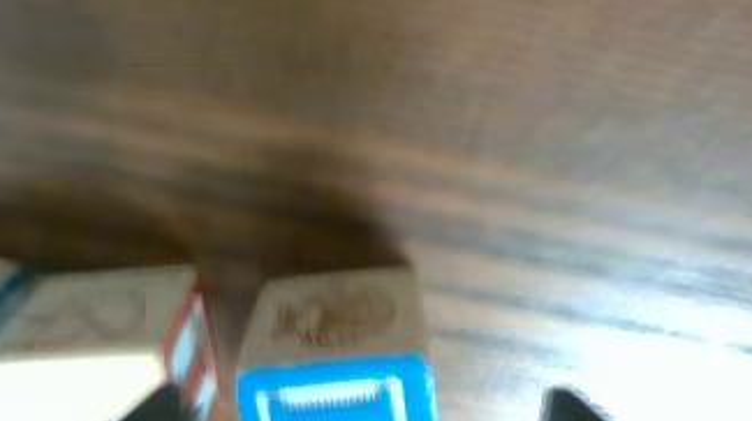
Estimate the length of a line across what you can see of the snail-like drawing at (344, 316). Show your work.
True size ≈ 1.9 cm
Edges: (277, 322), (395, 312)
Apparent size = √((395 - 277)² + (322 - 312)²) = 118 px
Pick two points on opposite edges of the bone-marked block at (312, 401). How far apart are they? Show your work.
True size ≈ 2.9 cm
Edges: (240, 409), (433, 389)
Apparent size = √((433 - 240)² + (409 - 389)²) = 194 px
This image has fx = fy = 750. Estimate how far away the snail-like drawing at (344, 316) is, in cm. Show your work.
Depth = focal length · true size / apparent size = 750 · 1.9 / 118 = 12.1 cm
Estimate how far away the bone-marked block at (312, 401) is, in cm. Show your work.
Depth = focal length · true size / apparent size = 750 · 2.9 / 194 = 11.2 cm
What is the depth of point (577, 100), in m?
0.130
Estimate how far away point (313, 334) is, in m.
0.119
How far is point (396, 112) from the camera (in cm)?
13.1
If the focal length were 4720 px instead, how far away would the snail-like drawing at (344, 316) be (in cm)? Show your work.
Depth = focal length · true size / apparent size = 4720 · 1.9 / 118 = 76.0 cm
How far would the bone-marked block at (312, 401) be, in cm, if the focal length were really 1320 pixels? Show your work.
Depth = focal length · true size / apparent size = 1320 · 2.9 / 194 = 19.7 cm
